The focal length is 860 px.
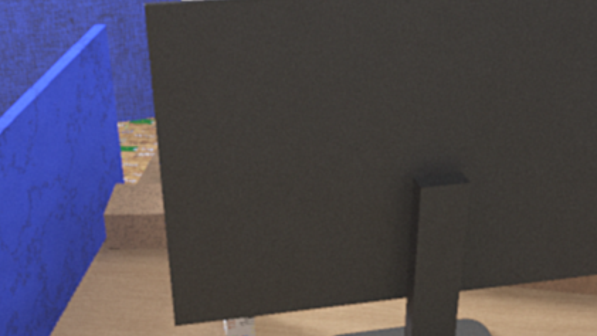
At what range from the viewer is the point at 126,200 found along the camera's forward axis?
1344 mm

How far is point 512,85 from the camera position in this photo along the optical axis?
910 millimetres

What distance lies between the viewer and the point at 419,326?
3.270 ft

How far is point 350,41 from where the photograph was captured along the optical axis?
853 millimetres

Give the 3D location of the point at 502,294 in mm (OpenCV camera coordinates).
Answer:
(289, 179, 1219)

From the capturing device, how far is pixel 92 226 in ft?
5.131

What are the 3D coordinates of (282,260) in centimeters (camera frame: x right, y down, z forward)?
(-1.7, 10.2, 95.1)

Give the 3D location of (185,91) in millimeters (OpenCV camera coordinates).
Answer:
(-111, -75, 842)

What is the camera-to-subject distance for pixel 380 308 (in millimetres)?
1191

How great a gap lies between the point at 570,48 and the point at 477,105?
11.2 cm

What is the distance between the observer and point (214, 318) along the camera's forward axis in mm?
968

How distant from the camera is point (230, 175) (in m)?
0.892

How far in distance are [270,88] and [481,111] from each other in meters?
0.230

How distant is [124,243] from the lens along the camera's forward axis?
1329 millimetres
